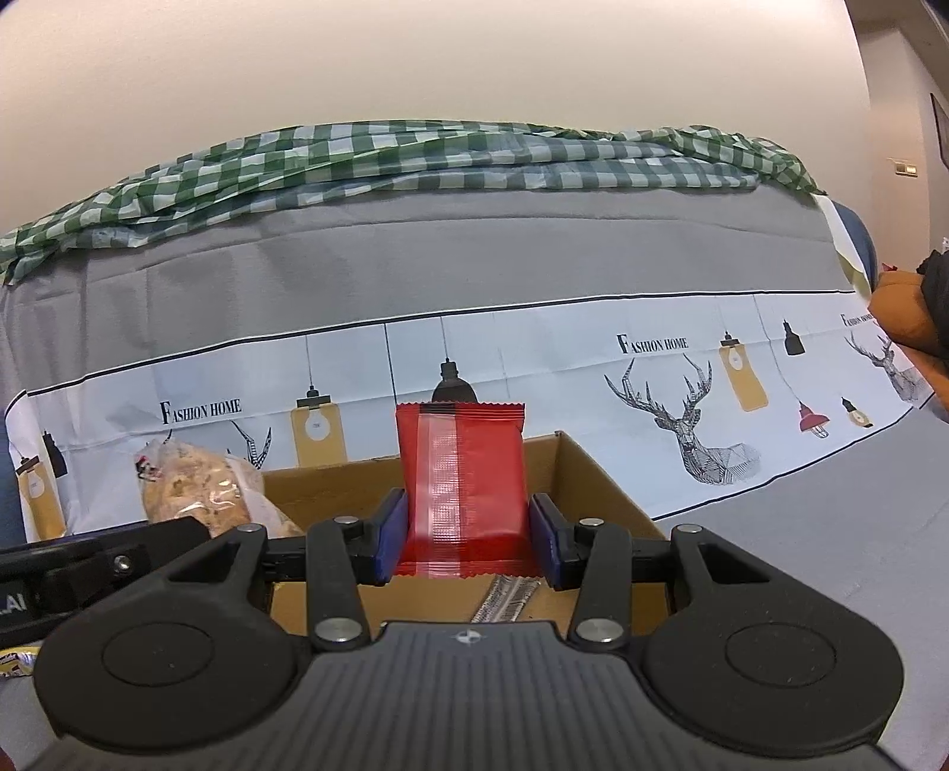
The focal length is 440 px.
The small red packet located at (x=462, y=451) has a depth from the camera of 16.0cm.
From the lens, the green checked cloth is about 48.5cm away.
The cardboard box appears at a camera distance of 37.1cm.
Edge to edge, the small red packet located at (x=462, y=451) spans 4.1cm.
